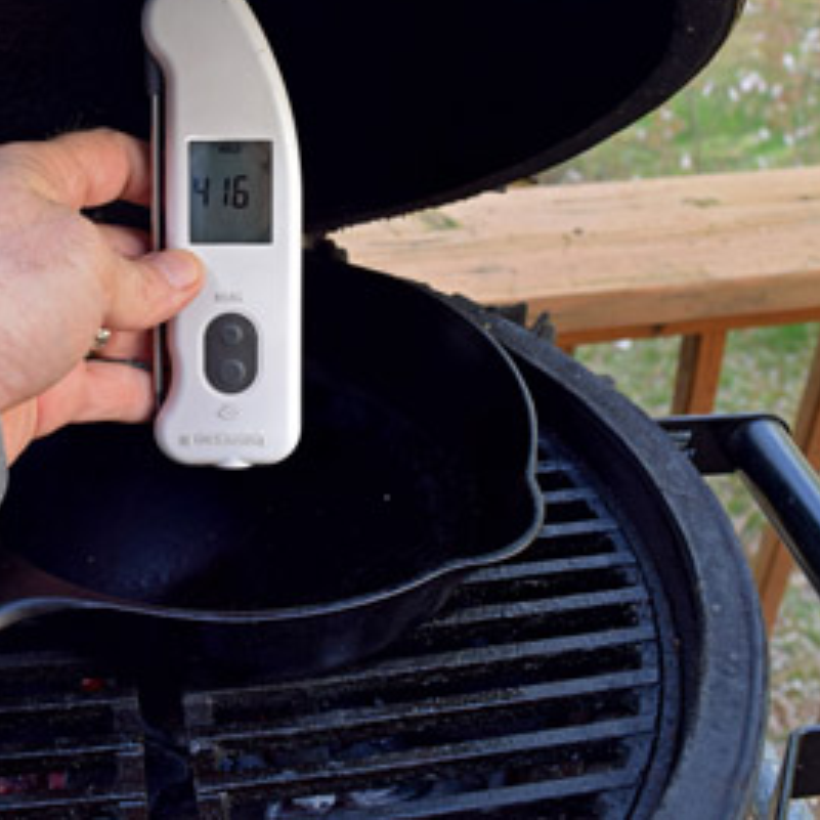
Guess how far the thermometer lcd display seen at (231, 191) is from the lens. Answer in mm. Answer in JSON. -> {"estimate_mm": 525}
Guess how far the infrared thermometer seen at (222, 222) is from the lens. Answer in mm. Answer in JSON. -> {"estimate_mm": 532}
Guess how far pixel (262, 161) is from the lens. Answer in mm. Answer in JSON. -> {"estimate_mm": 522}
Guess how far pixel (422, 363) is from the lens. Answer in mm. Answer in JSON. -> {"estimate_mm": 595}
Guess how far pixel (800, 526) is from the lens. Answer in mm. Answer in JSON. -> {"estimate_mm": 549}
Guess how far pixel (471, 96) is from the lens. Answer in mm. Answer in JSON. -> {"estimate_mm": 566}
